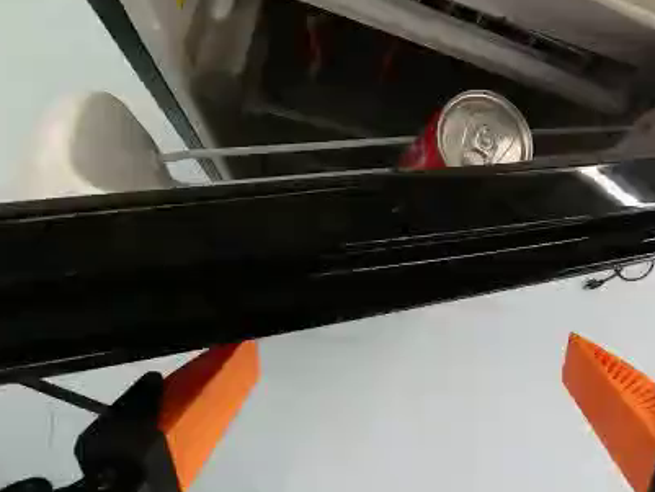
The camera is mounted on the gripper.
Tell me the distance between the camera and point 222,453. Reply in plain English.
=> In this image, the depth of point 222,453 is roughly 849 mm.
Tell me the distance between the camera and point 26,17. Reply in plain English.
=> In this image, the depth of point 26,17 is roughly 921 mm.
Tell me the distance between the camera and point 639,396. Reply in plain English.
=> In this image, the depth of point 639,396 is roughly 114 mm.
Tell me the distance between the camera and point 461,412. Reply in plain English.
=> In this image, the depth of point 461,412 is roughly 904 mm.
Tell me the distance between the camera and point 327,425. Reply in plain English.
=> In this image, the depth of point 327,425 is roughly 868 mm.
Tell me the distance between the camera and point 461,342. Reply in plain English.
=> In this image, the depth of point 461,342 is roughly 929 mm.
Point 538,347 closer than 550 mm to the lens? (Y/N)
=> N
Judging from the image, how far is point 26,17 from point 639,396? Reply in plain English.
=> Point 639,396 lies at a distance from point 26,17 of about 1182 mm.
